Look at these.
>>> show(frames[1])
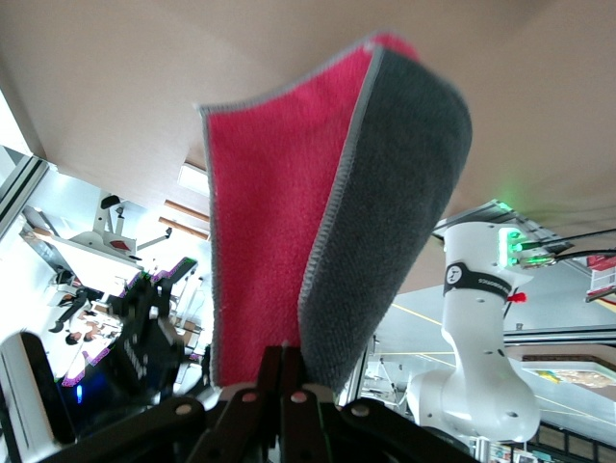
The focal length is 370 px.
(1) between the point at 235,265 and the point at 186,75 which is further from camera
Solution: The point at 186,75, it's more distant.
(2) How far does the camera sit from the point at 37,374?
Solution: Somewhere near 28.6 cm.
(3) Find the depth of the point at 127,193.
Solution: About 112.2 cm from the camera.
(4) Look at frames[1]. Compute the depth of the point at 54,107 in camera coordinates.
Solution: 79.3 cm, roughly.
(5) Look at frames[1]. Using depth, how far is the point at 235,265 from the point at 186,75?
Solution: Best guess: 51.6 cm.
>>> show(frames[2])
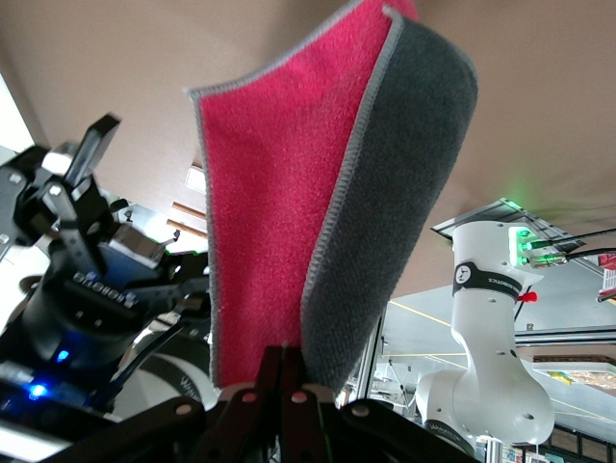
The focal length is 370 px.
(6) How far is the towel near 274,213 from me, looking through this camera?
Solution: I'd say 18.9 cm.
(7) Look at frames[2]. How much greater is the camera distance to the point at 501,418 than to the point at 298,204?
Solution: Just about 39.1 cm.
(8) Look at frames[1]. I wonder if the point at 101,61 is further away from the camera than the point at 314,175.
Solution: Yep
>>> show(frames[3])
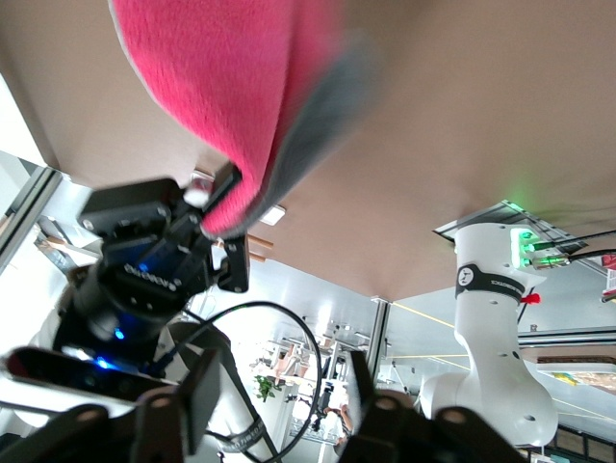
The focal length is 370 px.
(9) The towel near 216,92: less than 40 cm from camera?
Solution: Yep
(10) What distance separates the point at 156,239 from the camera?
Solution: About 30.4 cm.
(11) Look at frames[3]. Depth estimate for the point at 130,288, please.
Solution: Maybe 31.1 cm.
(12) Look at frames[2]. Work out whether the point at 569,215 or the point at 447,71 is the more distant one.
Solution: The point at 569,215 is more distant.
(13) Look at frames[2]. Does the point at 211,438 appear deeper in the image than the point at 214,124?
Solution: Nope
